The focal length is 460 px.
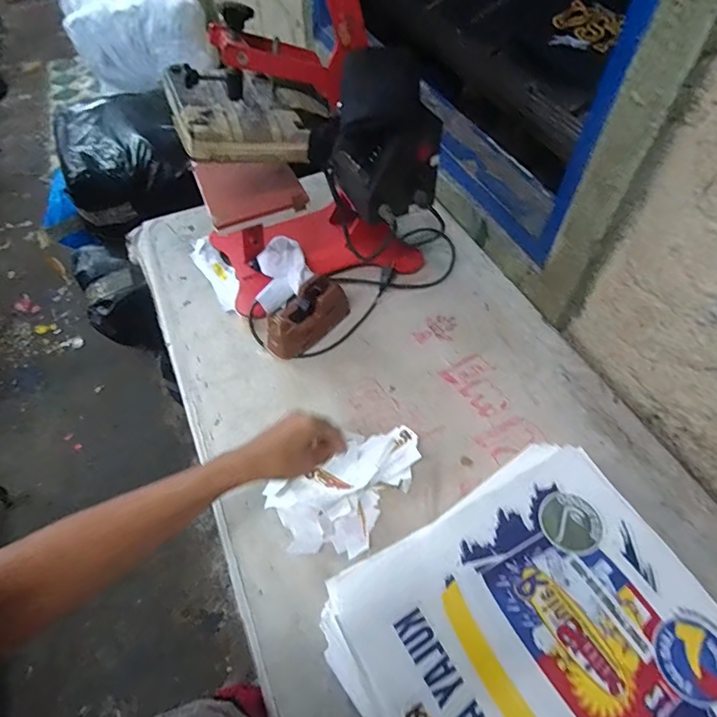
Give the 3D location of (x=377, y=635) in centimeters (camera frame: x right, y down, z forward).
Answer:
(2.1, 30.5, 50.8)

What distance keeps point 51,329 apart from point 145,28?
4.936 ft

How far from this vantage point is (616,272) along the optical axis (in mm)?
680

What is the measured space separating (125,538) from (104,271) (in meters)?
1.075

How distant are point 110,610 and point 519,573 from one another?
47.68 inches

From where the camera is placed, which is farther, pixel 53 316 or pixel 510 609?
pixel 53 316

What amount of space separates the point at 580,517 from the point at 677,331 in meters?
0.282

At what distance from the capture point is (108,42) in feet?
7.206

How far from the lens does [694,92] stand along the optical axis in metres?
0.500

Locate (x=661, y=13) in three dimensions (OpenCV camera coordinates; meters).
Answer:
(0.314, -0.358, 0.479)

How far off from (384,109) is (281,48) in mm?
189

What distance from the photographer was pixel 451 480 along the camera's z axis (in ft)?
2.147

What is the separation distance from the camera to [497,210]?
2.908ft

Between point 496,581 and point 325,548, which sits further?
point 325,548

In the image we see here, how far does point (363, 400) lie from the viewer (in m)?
0.743

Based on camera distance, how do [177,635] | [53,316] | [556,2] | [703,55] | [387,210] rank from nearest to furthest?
[703,55] < [387,210] < [177,635] < [556,2] < [53,316]

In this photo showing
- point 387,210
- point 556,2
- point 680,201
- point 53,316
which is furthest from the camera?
point 53,316

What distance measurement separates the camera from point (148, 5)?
2179mm

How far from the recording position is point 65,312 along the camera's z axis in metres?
2.044

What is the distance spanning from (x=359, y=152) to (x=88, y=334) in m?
1.676

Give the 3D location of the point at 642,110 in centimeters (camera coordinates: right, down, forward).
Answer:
(32.7, -28.5, 53.2)

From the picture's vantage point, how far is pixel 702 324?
0.578 m
